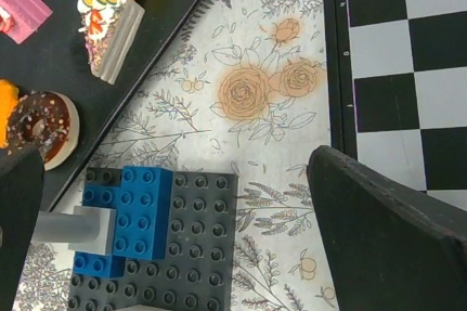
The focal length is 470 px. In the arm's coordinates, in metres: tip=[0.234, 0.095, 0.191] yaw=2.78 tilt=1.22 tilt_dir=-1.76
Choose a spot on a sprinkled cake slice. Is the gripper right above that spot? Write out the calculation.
Sprinkled cake slice: pixel (111, 12)
Where the gripper would land: (303, 203)
Gap right in the picture ≈ -0.136 m
Gap up in the picture ≈ 0.156 m
Picture right, in the arm's axes = (cos(yaw), sin(yaw)) = (cos(2.78), sin(2.78)) = (-0.935, 0.354)
Picture up, in the arm's axes = (-sin(yaw), cos(yaw)) = (-0.354, -0.935)
Move = gap right · picture right + gap up · picture up = -0.136 · (-0.935, 0.354) + 0.156 · (-0.354, -0.935) = (0.072, -0.194) m
Goal = tip + move = (0.234, 0.095) + (0.072, -0.194) = (0.306, -0.099) m
Distance to move = √(0.072² + (-0.194)²) = 0.207 m
Lined up (within 0.02 m)? 0.207 ≥ 0.02, so no
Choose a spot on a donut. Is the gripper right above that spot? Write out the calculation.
Donut: pixel (43, 124)
Where the gripper would land: (303, 203)
Gap right in the picture ≈ -0.200 m
Gap up in the picture ≈ 0.071 m
Picture right, in the arm's axes = (cos(yaw), sin(yaw)) = (cos(2.78), sin(2.78)) = (-0.935, 0.354)
Picture up, in the arm's axes = (-sin(yaw), cos(yaw)) = (-0.354, -0.935)
Move = gap right · picture right + gap up · picture up = -0.200 · (-0.935, 0.354) + 0.071 · (-0.354, -0.935) = (0.162, -0.137) m
Goal = tip + move = (0.234, 0.095) + (0.162, -0.137) = (0.396, -0.042) m
Distance to move = √(0.162² + (-0.137)²) = 0.212 m
Lined up (within 0.02 m)? 0.212 ≥ 0.02, so no
